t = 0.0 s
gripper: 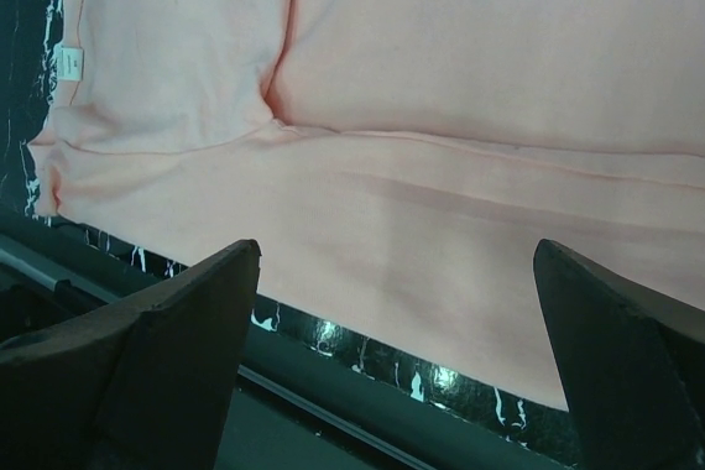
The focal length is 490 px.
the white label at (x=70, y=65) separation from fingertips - 36.7 cm
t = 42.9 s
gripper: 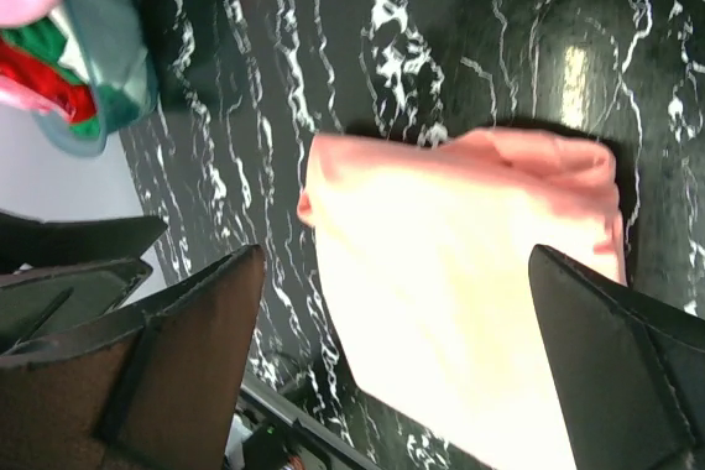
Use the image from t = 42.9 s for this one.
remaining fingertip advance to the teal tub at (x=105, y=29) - 32.1 cm
